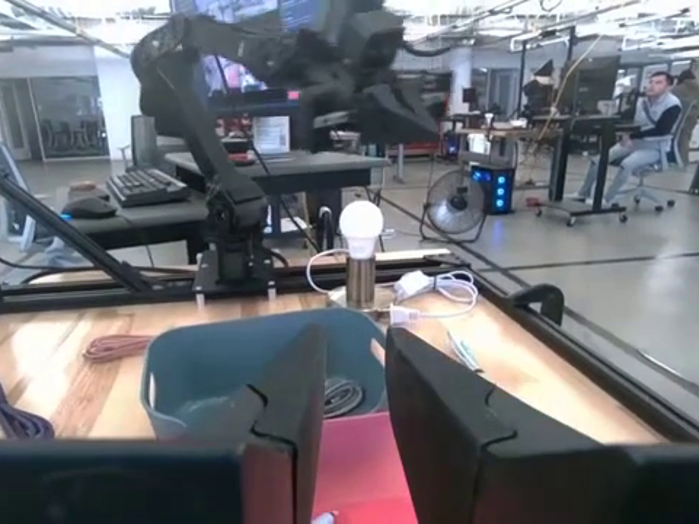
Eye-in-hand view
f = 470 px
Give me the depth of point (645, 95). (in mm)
4185 mm
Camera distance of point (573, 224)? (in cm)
430.9 cm
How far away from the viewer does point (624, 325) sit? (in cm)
245.6 cm
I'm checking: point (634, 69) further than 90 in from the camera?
yes
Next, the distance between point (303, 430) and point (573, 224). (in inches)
184.3 in
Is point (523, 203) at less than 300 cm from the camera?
no
